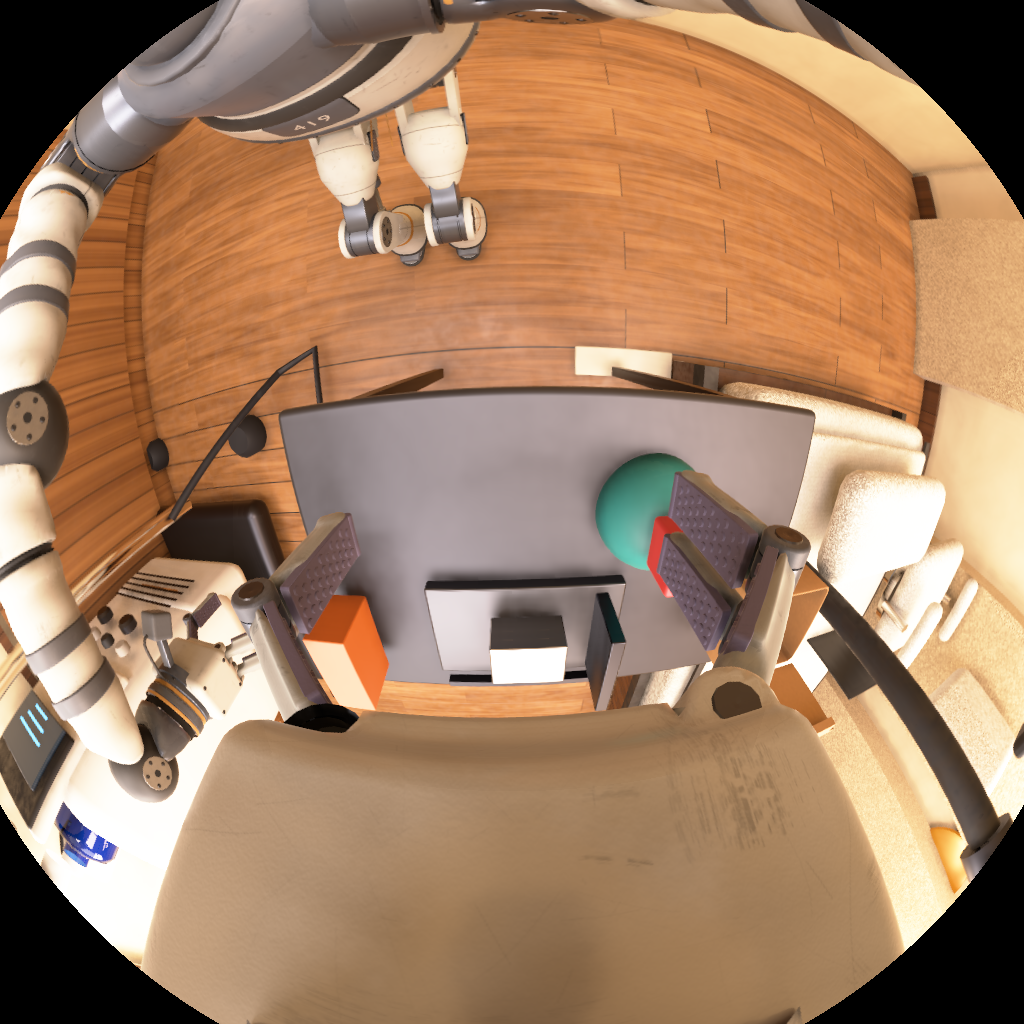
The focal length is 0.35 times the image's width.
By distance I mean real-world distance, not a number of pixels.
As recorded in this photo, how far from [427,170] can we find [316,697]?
0.67m

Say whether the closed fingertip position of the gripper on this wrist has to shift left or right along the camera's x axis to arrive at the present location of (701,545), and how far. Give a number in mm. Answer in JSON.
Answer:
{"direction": "right", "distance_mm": 61}

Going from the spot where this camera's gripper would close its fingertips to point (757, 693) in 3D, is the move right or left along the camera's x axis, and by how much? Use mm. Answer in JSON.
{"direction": "right", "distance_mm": 35}

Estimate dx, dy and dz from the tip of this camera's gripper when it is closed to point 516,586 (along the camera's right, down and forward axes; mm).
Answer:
(5, 72, 239)

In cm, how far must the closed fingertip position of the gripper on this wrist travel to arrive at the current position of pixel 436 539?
24.2

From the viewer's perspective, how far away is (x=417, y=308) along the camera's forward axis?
913 millimetres

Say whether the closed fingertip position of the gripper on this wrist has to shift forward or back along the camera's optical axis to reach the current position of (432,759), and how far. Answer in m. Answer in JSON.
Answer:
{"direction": "back", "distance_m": 0.099}

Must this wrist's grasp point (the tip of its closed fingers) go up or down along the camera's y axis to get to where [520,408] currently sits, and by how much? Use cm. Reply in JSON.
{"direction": "up", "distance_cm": 9.7}

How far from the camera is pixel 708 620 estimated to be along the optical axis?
0.319 feet

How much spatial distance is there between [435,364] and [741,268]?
108.8 centimetres

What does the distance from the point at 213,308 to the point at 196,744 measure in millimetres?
1458

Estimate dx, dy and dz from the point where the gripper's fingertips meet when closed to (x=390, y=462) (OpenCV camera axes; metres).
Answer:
(-0.115, -0.053, 0.191)

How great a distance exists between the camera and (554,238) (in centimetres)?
82.3

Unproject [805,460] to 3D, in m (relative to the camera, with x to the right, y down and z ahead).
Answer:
(0.352, -0.062, 0.322)

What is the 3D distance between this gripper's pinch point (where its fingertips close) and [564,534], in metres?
0.23

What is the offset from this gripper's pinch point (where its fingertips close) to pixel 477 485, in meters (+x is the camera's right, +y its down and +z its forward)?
(-0.032, -0.031, 0.203)

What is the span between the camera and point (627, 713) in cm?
4.0

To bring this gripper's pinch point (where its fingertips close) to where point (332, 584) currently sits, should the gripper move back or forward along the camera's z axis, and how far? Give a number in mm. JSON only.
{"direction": "back", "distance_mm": 21}

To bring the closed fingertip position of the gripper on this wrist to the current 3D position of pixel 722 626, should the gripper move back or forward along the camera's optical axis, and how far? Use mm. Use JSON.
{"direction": "back", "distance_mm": 38}

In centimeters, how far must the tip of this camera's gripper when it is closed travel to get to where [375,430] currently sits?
23.2
